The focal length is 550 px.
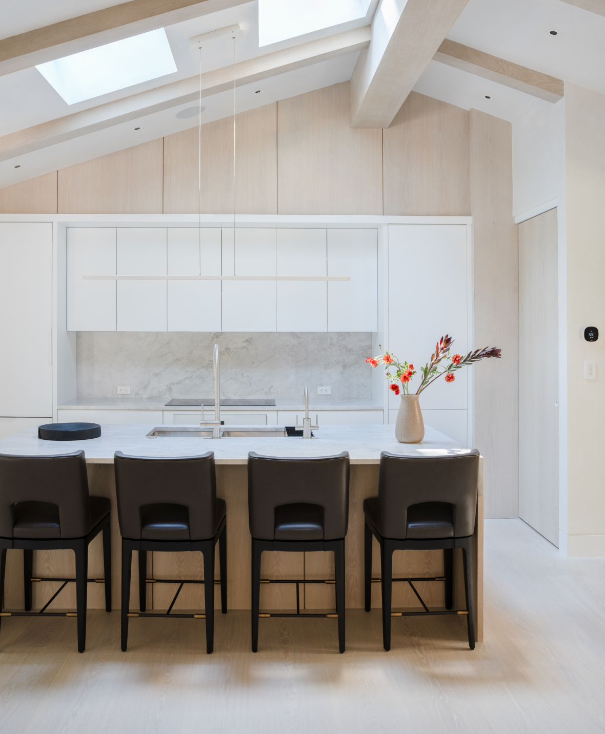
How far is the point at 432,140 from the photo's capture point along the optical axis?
179 inches

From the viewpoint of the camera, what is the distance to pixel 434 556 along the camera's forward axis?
9.53ft

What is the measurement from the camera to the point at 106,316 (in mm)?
4578

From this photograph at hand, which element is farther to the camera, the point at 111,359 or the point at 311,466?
the point at 111,359

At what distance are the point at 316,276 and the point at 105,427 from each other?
1.95 meters

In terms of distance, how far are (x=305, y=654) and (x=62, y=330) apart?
3.27m

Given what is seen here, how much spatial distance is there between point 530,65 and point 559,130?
456mm

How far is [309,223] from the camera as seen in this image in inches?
176

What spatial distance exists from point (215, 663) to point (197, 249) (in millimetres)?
3177

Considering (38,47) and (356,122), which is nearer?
(38,47)

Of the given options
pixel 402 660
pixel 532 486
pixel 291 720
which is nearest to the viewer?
pixel 291 720

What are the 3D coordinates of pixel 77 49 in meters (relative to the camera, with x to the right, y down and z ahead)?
(-1.12, -1.57, 2.74)

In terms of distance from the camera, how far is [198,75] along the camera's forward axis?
12.3 ft

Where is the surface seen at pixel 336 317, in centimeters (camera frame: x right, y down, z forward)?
(29, -41, 462)

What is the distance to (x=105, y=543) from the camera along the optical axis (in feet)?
8.95

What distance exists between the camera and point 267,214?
14.8 ft

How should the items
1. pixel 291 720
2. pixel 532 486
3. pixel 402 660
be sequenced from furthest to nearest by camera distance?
pixel 532 486, pixel 402 660, pixel 291 720

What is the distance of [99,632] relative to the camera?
2.65m

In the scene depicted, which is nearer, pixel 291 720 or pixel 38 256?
pixel 291 720

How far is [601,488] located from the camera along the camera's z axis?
12.0ft

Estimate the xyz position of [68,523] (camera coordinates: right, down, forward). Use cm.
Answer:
(-102, 68, 241)

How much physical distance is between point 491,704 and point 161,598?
1643mm

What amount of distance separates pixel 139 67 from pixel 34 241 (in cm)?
168
